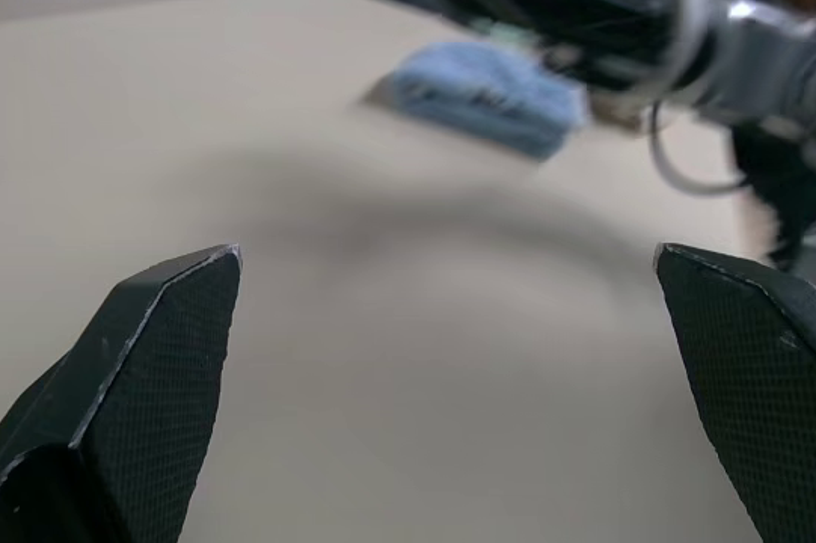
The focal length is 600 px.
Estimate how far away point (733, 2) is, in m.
0.30
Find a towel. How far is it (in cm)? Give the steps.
Pixel: (478, 89)
Edges: (403, 63), (582, 124)
Span in pixels = sqrt((582 - 403)^2 + (124 - 63)^2) = 189 px
Physical span ≈ 15.4 cm
Distance from the camera = focal length * physical span / span in pixels = 600 * 15.4 / 189 = 48.9 cm
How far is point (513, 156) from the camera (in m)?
0.48
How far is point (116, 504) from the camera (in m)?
0.06
